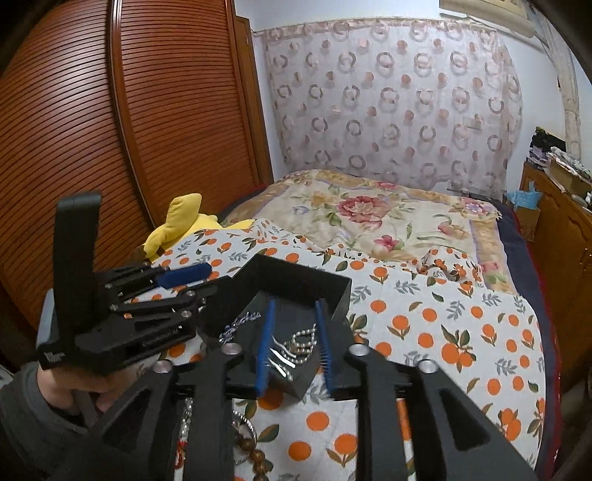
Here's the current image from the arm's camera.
> Point x=249, y=265 — depth in inches? A rough figure will do. Reply in plain English.
It's roughly 11 in from the lens.
> Point x=407, y=229 — depth in inches? A rough figure will do. Reply in plain English.
It's roughly 35 in from the lens.
> Point x=302, y=256 — depth in inches? A rough figure will do. Reply in plain English.
It's roughly 14 in from the lens.
> Point x=118, y=281 — depth in inches? A rough figure will do. Reply in plain English.
It's roughly 6 in from the lens.
> Point x=225, y=59 — depth in inches? A rough figure will do. Reply in plain English.
It's roughly 34 in from the lens.
> Point x=295, y=429 — depth in inches? A rough figure will do. Reply in plain English.
It's roughly 6 in from the lens.
> does point x=256, y=69 sit further than 40 in away from the lens
yep
> In the actual world, point x=225, y=59 is how far from point x=407, y=229 in inches? A rough figure will do. Reply in plain English.
approx 49 in
